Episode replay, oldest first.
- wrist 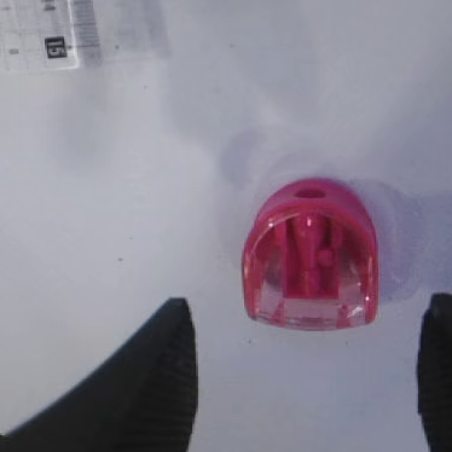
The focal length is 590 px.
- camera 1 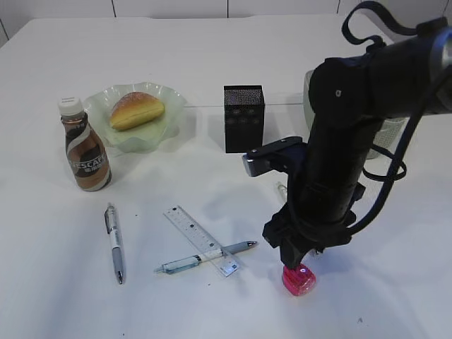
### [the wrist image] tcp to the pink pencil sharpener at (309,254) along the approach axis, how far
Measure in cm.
3.4 cm

